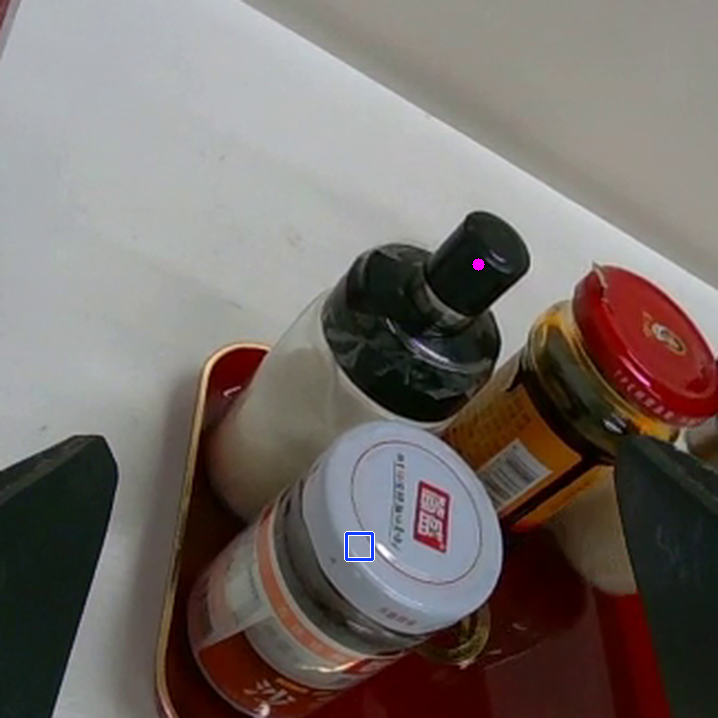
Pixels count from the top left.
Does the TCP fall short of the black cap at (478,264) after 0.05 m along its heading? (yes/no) Yes.
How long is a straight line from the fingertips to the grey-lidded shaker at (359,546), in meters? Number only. 0.080
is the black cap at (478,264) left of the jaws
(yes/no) No.
